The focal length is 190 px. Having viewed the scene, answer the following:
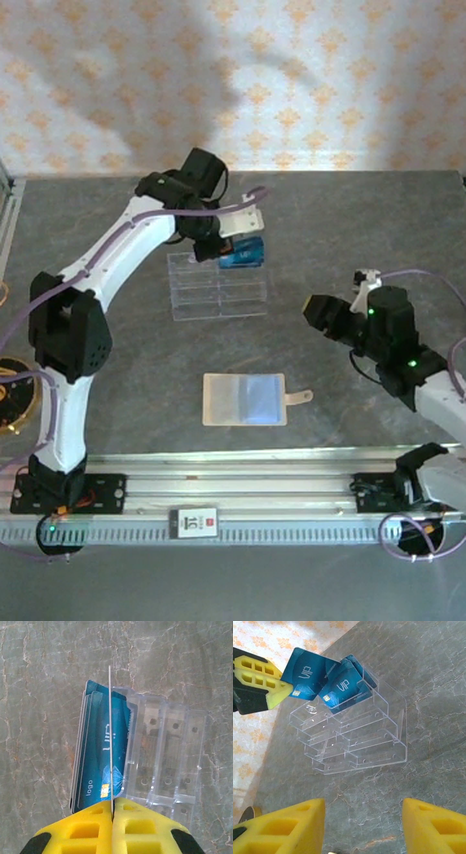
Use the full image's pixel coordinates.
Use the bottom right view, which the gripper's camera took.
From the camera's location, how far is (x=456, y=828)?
0.220 ft

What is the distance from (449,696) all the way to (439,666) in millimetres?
57

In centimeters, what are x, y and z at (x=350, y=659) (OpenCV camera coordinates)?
(0.2, -9.6, 23.4)

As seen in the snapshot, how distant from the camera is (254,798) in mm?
661

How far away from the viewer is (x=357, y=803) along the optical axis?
0.303 metres

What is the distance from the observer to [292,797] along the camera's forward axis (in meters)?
0.468

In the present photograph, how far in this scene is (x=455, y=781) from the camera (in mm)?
203

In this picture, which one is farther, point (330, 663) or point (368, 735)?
point (368, 735)

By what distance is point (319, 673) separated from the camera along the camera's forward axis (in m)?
0.238

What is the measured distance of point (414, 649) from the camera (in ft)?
1.048

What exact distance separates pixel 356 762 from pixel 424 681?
0.567 ft

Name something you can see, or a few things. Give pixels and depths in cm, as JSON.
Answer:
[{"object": "slotted cards", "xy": [345, 686], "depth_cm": 26.5}, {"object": "held card", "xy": [306, 679], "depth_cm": 23.8}]

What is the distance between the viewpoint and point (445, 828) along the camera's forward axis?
7.0 centimetres

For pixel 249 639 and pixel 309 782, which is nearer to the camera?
pixel 309 782

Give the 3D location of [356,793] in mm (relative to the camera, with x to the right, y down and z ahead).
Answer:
(11, 92, 313)

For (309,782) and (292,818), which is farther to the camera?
(309,782)

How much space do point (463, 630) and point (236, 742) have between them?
776 millimetres

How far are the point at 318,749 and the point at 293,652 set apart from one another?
239 mm
